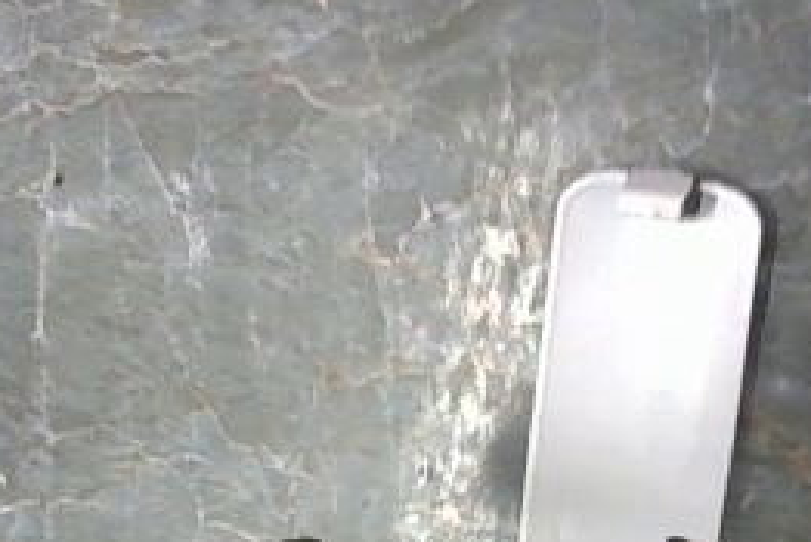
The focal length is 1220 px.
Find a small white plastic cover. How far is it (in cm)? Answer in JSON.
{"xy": [657, 252], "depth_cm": 16.1}
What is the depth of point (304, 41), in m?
0.173
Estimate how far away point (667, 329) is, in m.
0.163
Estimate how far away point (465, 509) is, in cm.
17.9
